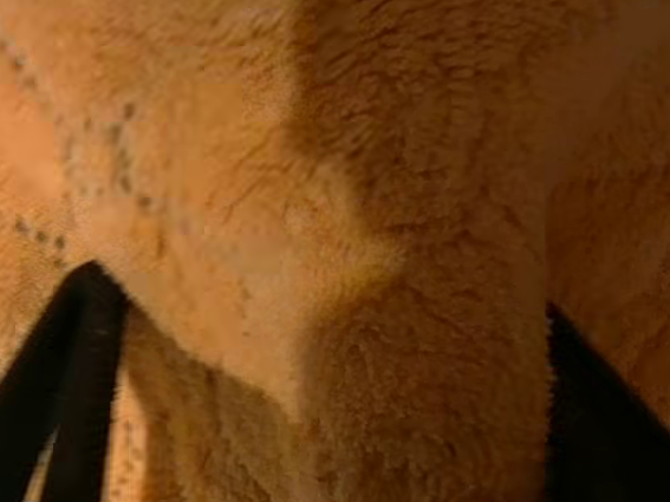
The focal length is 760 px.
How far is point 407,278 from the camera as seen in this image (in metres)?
0.08

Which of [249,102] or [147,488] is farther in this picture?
[147,488]

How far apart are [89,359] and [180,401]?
2.0cm

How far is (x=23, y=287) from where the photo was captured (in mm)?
109

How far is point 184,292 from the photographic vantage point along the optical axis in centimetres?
9.0

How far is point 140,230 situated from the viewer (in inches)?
3.51

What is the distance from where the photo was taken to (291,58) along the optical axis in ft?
0.26

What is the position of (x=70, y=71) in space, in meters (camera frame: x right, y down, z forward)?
(-0.031, -0.021, 0.090)

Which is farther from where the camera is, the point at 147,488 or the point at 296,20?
the point at 147,488

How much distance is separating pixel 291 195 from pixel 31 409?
0.118 ft

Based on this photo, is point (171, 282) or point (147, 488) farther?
point (147, 488)

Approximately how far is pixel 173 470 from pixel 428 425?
0.172 feet

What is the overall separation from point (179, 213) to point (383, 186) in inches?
0.92

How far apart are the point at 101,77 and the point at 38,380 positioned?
3.6 centimetres

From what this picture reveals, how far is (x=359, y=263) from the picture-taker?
7.8 cm

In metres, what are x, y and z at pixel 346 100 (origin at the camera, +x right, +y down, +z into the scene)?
(0.001, -0.015, 0.079)

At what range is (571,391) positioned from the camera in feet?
0.28

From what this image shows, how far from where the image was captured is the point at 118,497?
116 millimetres

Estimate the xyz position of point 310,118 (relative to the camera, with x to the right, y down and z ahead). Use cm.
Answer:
(-0.3, -1.3, 7.9)

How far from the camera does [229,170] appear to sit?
0.267 feet

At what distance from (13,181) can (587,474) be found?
0.08 m
